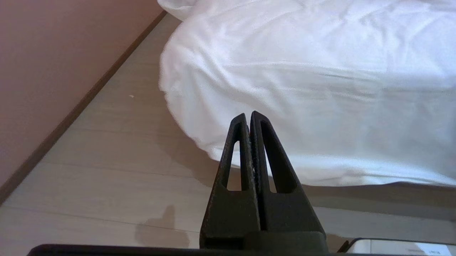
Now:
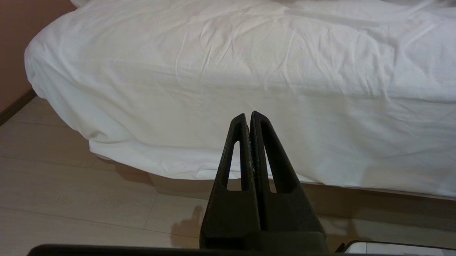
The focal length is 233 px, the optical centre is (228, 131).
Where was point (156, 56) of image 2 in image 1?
[330, 59]
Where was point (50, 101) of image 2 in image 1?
[180, 109]
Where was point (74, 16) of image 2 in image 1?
[208, 18]
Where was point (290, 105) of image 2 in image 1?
out of view
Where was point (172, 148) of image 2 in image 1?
[309, 154]
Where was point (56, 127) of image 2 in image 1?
[122, 133]
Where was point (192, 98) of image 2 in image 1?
[362, 102]
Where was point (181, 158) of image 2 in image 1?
[317, 164]
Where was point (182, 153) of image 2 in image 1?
[319, 159]
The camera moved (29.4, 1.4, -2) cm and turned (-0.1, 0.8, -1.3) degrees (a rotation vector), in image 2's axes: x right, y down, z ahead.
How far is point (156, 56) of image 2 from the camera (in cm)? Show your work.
In image 1: (330, 59)
Lens distortion: small
With the camera's turn undone = (330, 59) rotated by (0.1, -0.8, 1.3) degrees = (328, 61)
Shift in x = 328 - 156 = 172 px
Pixels from centre = 328 - 228 = 100 px
Depth = (focal length * move right - pixels from centre * move ahead) / shift = (233 * 29.4 - 100 * (-2)) / 172 = (6850.2 - (-200)) / 172 = 7050.2 / 172 = 41.0 cm
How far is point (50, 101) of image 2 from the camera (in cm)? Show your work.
In image 1: (180, 109)
Lens distortion: small
With the camera's turn undone = (180, 109) rotated by (0.1, -0.8, 1.3) degrees = (177, 107)
Shift in x = 177 - 50 = 127 px
Pixels from centre = 177 - 228 = -51 px
Depth = (focal length * move right - pixels from centre * move ahead) / shift = (233 * 29.4 - (-51) * (-2)) / 127 = (6850.2 - 102) / 127 = 6748.2 / 127 = 53.1 cm
